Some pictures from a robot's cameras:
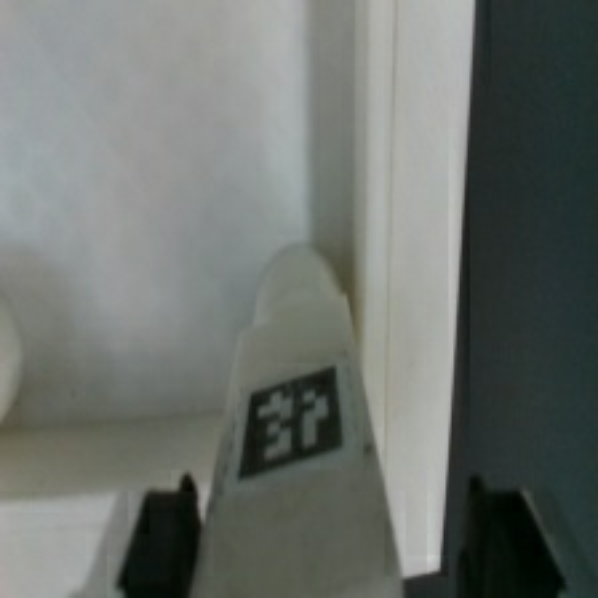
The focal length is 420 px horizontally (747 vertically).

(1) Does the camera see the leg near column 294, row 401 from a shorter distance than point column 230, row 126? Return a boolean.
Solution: True
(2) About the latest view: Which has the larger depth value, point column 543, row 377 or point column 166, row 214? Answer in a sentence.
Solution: It would be point column 543, row 377.
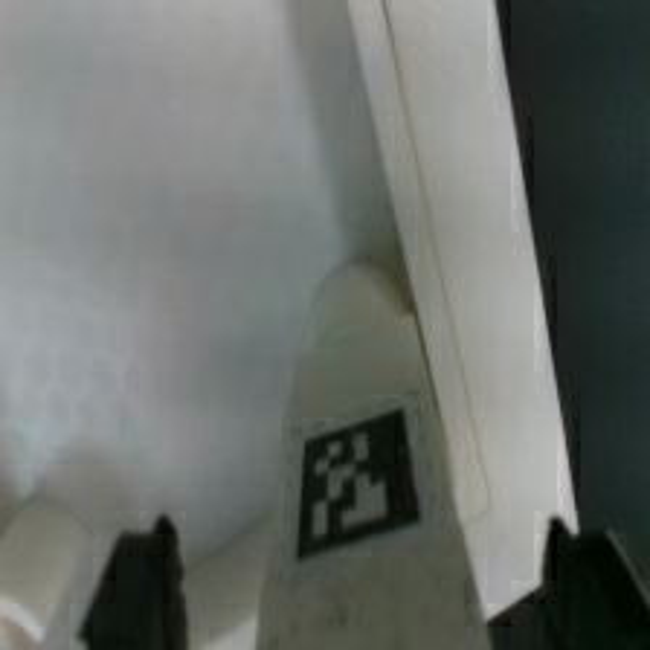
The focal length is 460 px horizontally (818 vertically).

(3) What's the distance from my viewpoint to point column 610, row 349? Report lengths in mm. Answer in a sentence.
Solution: I'd estimate 144 mm.
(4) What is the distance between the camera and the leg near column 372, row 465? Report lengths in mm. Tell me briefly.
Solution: Somewhere near 85 mm.
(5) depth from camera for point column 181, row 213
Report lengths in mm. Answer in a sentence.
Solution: I'd say 133 mm.
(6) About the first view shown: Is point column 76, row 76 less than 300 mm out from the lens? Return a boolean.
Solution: True
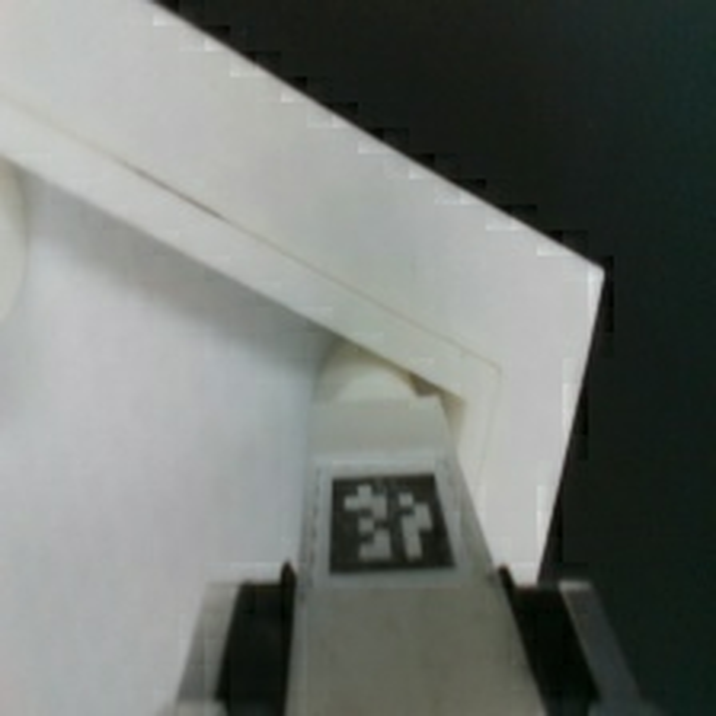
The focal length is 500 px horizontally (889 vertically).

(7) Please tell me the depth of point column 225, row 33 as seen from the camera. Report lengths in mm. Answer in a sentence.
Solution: It's about 136 mm away.
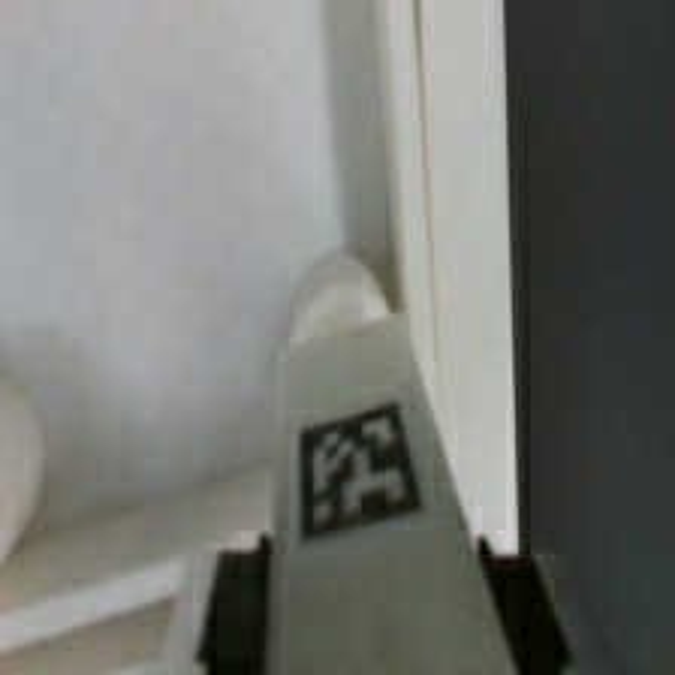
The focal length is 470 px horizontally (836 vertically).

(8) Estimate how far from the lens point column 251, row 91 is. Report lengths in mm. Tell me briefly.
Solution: Roughly 145 mm.
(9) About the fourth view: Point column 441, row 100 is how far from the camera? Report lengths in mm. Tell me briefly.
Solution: Looks like 124 mm.
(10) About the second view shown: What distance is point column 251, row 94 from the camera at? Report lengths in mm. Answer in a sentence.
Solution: I'd say 126 mm.
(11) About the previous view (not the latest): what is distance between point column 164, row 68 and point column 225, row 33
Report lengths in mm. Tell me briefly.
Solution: Just about 29 mm.
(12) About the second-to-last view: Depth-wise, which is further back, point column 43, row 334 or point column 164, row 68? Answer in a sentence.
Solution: Point column 43, row 334 sits farther back.
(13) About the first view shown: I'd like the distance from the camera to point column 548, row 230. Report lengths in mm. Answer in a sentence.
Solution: The camera is 154 mm from point column 548, row 230.
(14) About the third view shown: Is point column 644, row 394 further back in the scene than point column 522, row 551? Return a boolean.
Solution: True
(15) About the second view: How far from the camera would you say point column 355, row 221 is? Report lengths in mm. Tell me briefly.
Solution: About 133 mm from the camera.
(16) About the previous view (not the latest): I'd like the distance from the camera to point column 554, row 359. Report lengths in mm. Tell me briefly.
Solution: Looks like 125 mm.
